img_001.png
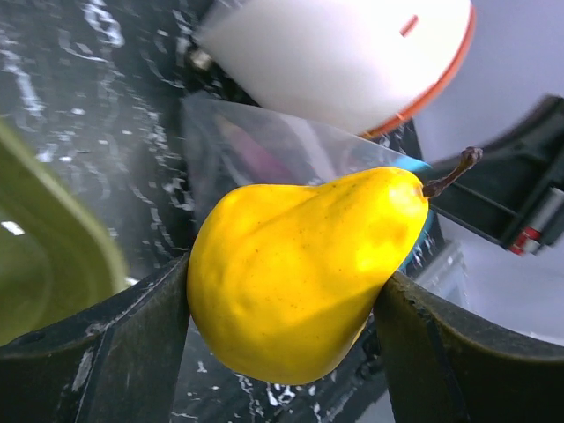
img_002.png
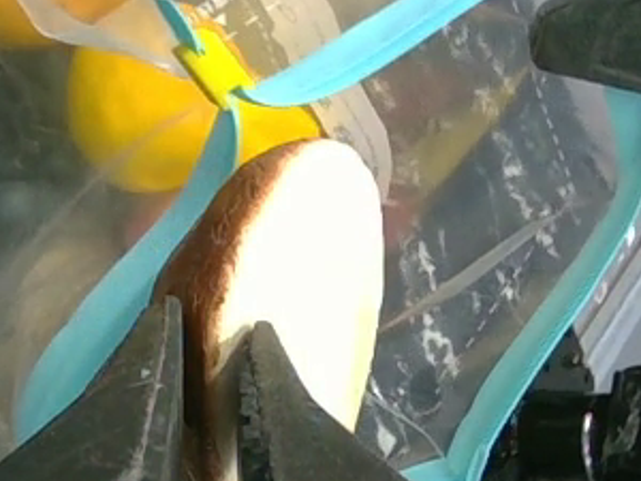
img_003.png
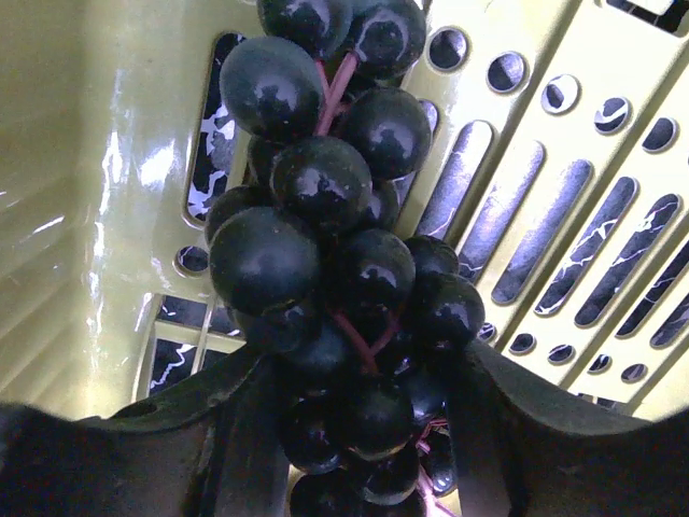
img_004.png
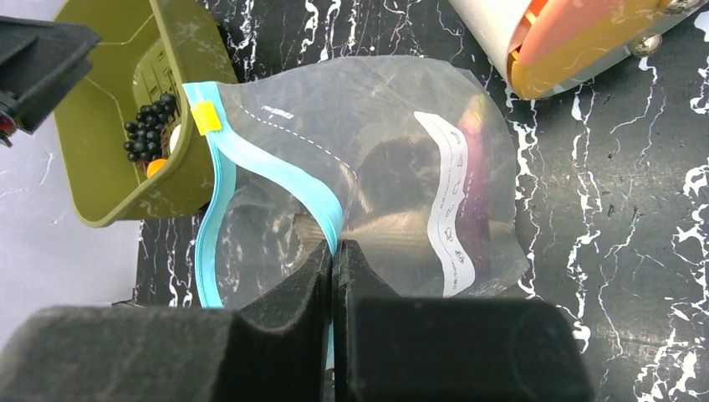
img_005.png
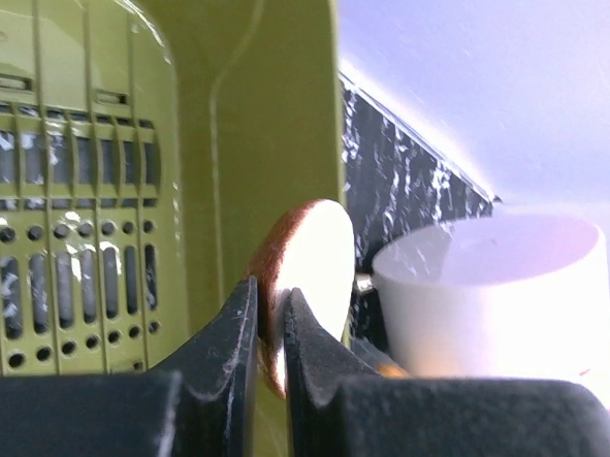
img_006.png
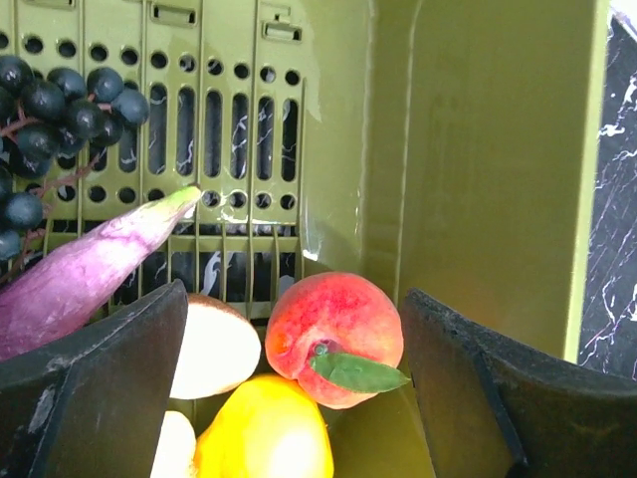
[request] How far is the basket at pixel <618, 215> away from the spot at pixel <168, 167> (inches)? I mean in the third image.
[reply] 4.9 in
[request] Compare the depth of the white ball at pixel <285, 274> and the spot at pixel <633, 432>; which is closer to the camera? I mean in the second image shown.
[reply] the white ball at pixel <285, 274>
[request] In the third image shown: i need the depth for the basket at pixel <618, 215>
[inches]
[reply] 5.1 in
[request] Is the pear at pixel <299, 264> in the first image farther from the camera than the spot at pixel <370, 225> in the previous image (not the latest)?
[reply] no
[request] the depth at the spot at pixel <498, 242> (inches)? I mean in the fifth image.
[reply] 20.3 in
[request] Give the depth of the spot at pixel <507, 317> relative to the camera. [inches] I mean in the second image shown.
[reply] 9.8 in
